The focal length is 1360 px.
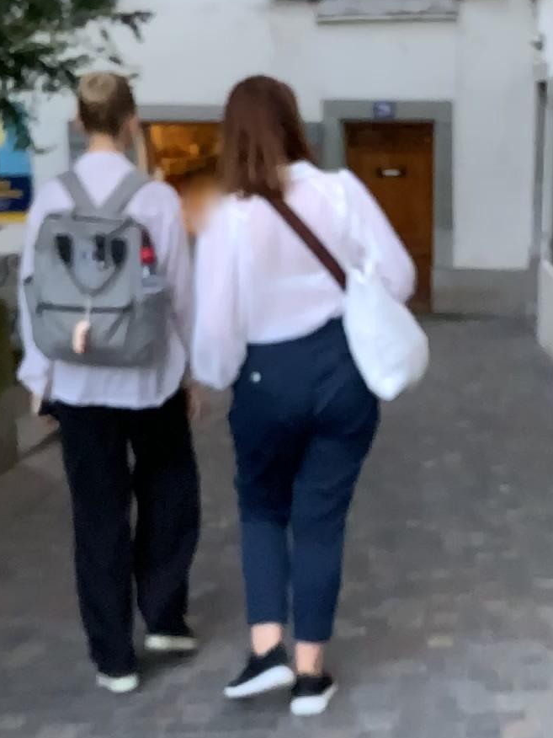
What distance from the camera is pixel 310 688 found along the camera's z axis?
3.70 m

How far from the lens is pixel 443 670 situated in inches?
155

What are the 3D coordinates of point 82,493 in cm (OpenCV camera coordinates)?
(-55, 35, 392)

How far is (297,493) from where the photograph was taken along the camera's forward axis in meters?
3.64

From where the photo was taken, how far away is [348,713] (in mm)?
3661

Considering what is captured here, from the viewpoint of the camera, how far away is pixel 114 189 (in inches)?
146

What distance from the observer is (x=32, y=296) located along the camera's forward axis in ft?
12.4

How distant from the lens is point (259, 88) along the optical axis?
3521mm

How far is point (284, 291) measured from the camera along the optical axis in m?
3.46

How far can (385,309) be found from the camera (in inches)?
135

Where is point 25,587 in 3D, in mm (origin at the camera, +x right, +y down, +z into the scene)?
(-910, 798, 5016)
